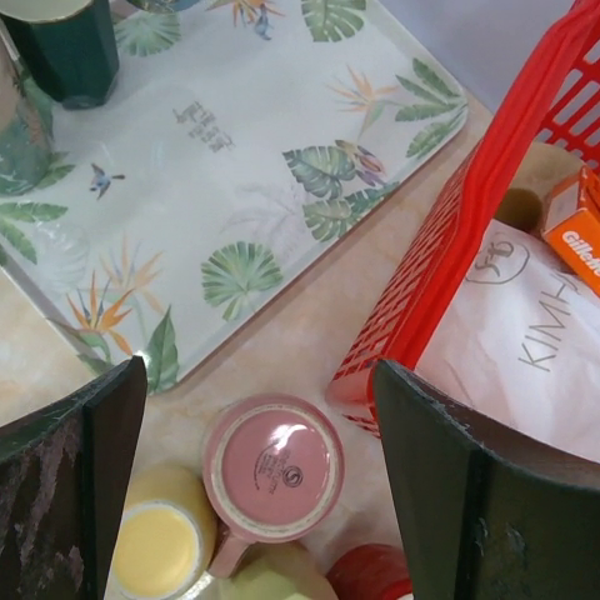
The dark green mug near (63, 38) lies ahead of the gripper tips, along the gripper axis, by 283mm.
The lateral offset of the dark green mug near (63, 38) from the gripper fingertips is 143mm to the left.
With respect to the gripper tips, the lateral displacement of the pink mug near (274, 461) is 5mm to the right.
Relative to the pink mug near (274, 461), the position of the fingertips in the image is higher.
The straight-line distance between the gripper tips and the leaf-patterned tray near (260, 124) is 364mm.
